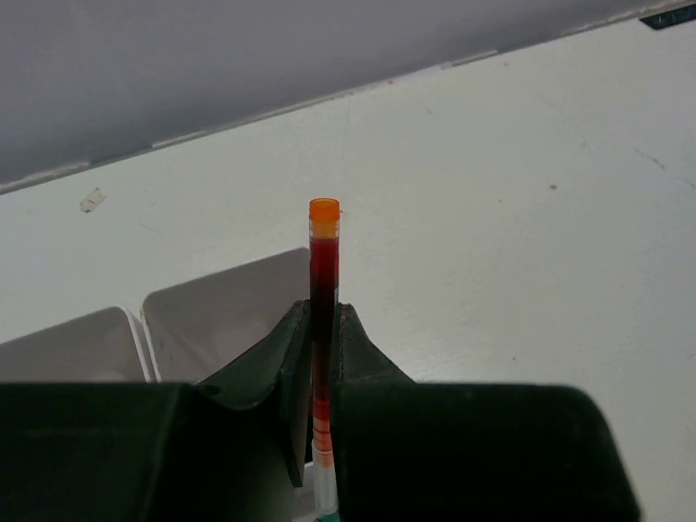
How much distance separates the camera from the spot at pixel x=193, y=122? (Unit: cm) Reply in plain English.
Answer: From the viewpoint of this photo, the spot at pixel x=193, y=122 is 51.4 centimeters away.
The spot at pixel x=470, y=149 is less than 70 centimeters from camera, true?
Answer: yes
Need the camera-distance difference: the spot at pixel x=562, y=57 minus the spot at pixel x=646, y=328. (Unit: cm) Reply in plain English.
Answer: The spot at pixel x=562, y=57 sits deeper in the scene than the spot at pixel x=646, y=328, by 19.8 centimeters.
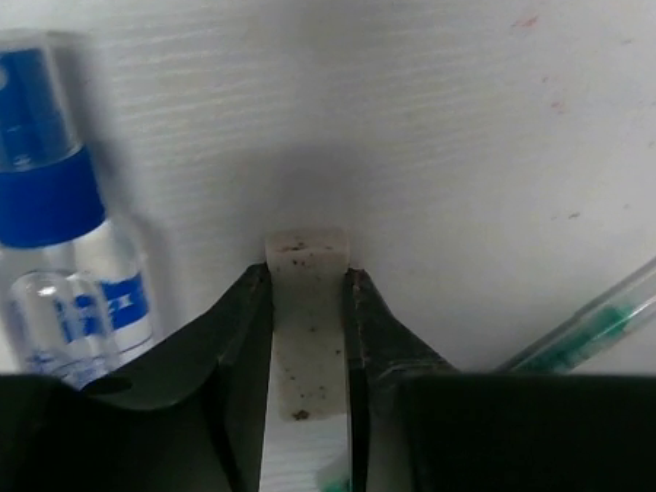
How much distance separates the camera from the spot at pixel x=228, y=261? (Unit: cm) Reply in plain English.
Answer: From the viewpoint of this photo, the spot at pixel x=228, y=261 is 15.0 centimeters away.
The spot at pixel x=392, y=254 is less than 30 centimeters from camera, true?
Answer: yes
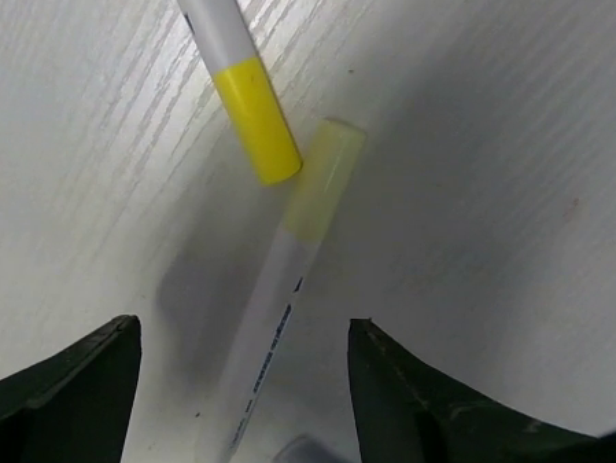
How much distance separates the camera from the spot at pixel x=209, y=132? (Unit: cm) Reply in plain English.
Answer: From the viewpoint of this photo, the spot at pixel x=209, y=132 is 14.5 centimeters away.
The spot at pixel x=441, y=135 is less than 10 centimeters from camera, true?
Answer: no
